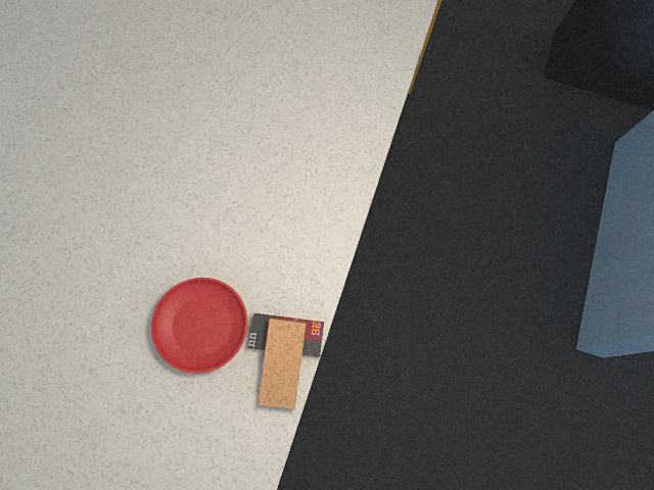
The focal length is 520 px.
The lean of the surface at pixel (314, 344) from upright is 90°.
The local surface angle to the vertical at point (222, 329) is 90°.
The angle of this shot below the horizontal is 73°.
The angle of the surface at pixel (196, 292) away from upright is 67°.
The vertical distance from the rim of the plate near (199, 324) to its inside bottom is 1.8 cm.
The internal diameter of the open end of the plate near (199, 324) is 13.8 cm.
